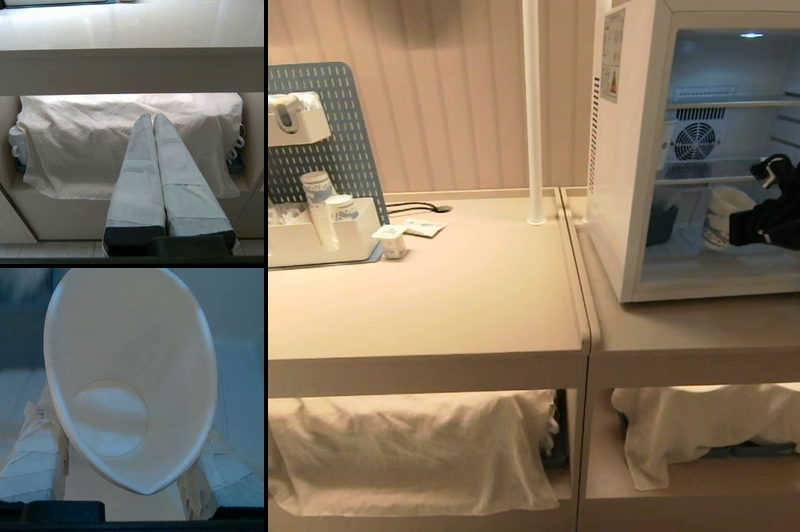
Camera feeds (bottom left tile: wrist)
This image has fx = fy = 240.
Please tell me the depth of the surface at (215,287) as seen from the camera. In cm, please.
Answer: 23.6 cm
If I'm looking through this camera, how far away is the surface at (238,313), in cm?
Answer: 25.1 cm
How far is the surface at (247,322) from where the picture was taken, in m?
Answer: 0.257 m
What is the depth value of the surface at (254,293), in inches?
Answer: 9.2 in
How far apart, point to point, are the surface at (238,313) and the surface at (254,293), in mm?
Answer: 22 mm
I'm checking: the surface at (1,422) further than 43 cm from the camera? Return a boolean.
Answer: False
